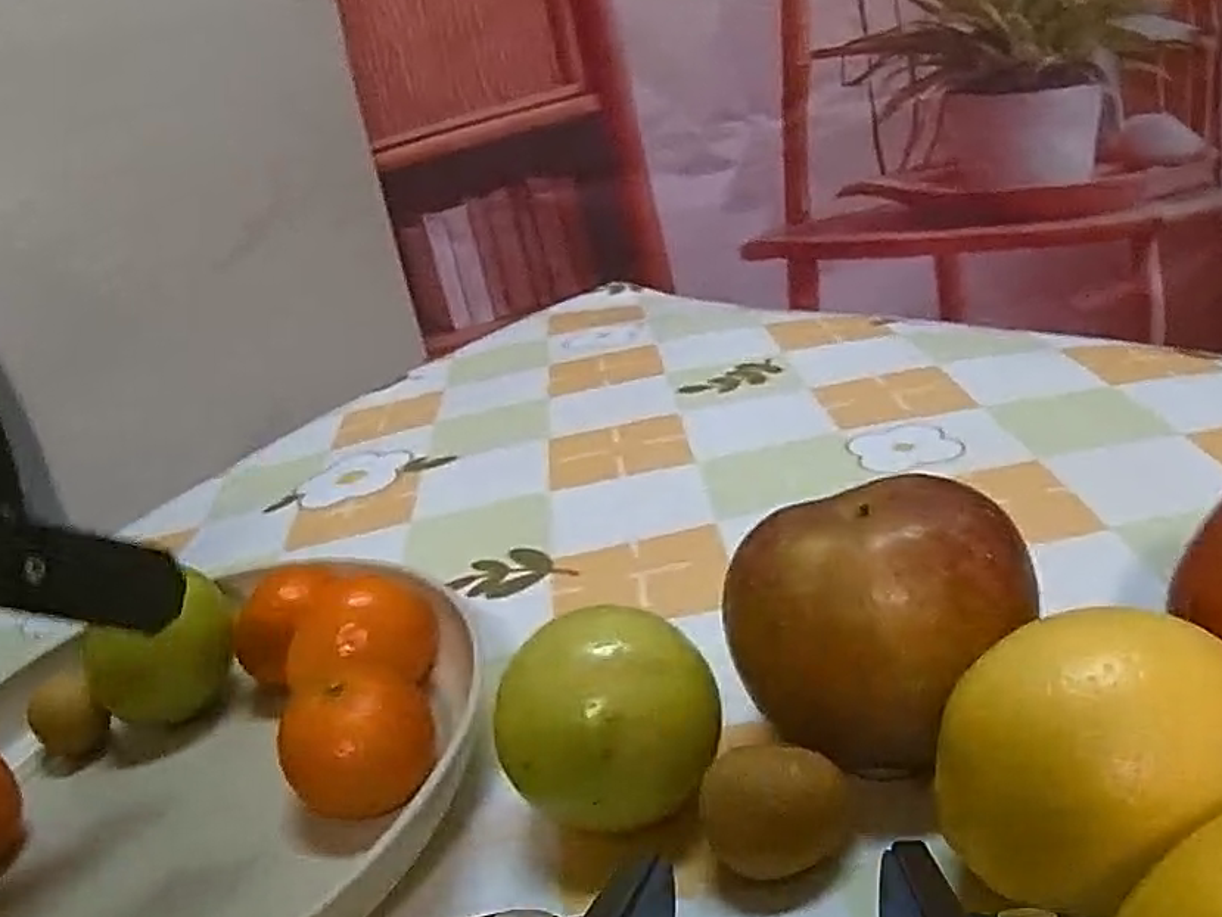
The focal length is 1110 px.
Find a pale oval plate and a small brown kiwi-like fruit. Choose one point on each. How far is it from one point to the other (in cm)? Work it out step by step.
Pale oval plate: pixel (416, 835), depth ≈ 21.3 cm
Small brown kiwi-like fruit: pixel (777, 813), depth ≈ 20.7 cm
Difference across the image ≈ 7.4 cm
Depth difference = 21.3 - 20.7 = 0.6 cm
Straight-line distance = √(difference across the image² + depth difference²) = √(7.4² + 0.6²) = 7.4 cm
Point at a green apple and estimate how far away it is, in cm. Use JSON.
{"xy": [165, 665], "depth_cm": 27.7}
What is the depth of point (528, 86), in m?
0.770
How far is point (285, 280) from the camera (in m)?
1.092
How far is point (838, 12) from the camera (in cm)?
77.8
